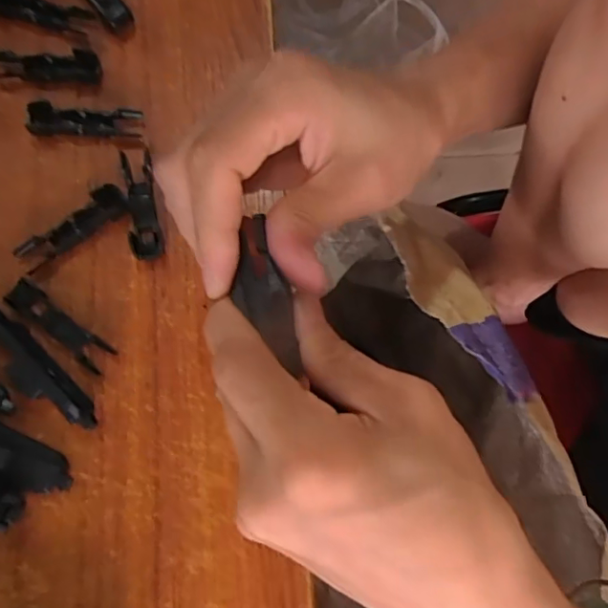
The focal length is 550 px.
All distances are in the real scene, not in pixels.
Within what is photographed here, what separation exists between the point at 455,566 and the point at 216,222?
4.70 inches

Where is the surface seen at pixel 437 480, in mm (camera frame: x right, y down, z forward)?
(36, 47, 148)

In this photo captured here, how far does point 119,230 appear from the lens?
0.871ft

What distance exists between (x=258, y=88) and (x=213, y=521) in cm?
17.4

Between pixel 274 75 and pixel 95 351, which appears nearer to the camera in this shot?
pixel 274 75

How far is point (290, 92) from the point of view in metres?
0.172

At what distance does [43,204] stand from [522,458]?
0.308 meters

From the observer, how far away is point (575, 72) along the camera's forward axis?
20.7 centimetres

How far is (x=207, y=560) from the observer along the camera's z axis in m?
0.233

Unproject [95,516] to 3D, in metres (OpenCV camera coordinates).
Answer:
(-0.089, 0.091, 0.236)

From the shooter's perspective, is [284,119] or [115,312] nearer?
[284,119]

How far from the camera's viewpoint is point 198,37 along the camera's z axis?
293 mm

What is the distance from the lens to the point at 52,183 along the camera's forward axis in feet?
0.894

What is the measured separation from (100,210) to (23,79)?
3.42 inches

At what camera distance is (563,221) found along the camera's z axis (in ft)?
0.825

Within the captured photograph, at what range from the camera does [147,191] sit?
269 millimetres

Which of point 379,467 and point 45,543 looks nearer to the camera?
point 379,467

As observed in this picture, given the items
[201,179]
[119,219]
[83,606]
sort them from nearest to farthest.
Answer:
[201,179]
[83,606]
[119,219]

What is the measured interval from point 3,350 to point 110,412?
55mm

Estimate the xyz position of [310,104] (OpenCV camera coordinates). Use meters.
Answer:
(0.002, -0.063, 0.174)

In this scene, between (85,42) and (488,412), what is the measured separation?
1.069 feet

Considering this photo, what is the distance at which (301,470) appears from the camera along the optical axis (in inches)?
5.39

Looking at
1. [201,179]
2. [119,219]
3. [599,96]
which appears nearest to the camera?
[201,179]
